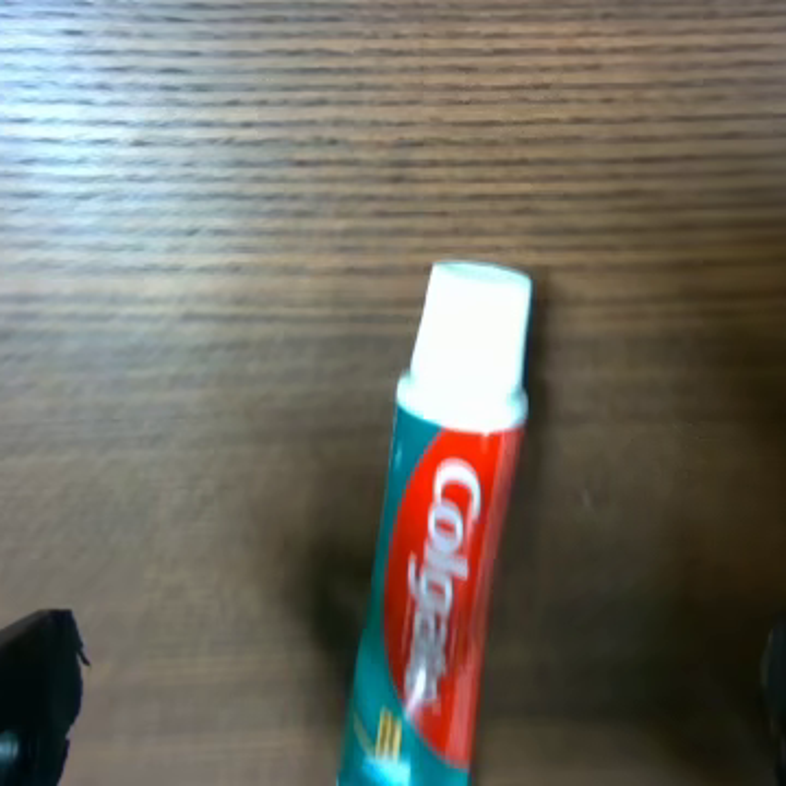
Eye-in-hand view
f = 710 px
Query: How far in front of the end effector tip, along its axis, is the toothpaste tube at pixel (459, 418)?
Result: 2.7 cm
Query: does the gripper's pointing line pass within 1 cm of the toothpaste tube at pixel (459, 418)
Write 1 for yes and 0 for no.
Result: 0
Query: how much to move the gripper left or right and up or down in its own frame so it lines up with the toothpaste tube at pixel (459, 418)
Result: 0.6 cm right and 2.0 cm up
